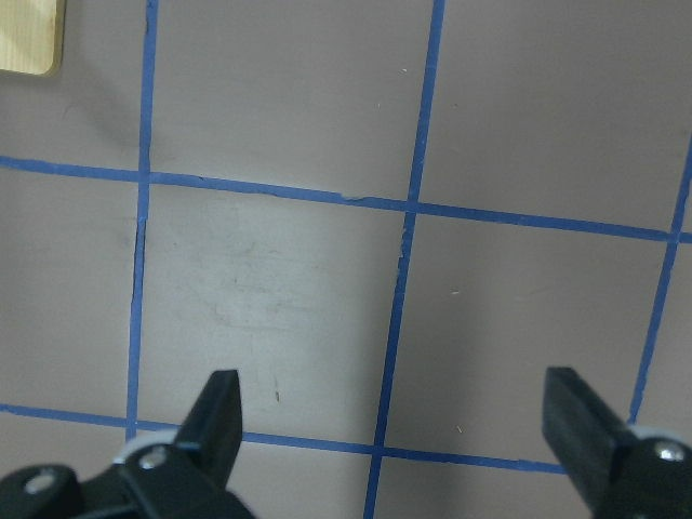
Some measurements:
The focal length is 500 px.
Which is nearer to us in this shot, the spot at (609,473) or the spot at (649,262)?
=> spot at (609,473)
